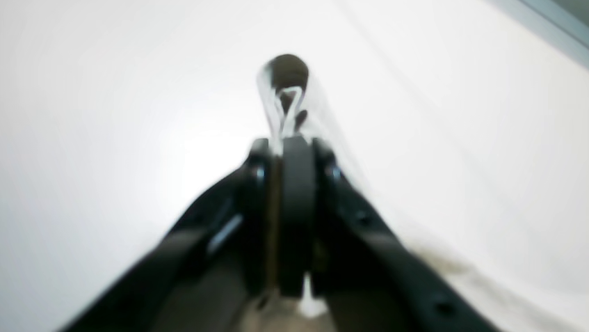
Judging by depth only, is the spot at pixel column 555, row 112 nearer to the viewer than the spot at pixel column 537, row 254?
no
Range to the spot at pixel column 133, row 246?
213 millimetres
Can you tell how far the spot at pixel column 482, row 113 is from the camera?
421 millimetres
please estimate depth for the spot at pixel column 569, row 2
608 millimetres
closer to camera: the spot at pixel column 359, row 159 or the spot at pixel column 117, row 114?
the spot at pixel column 117, row 114
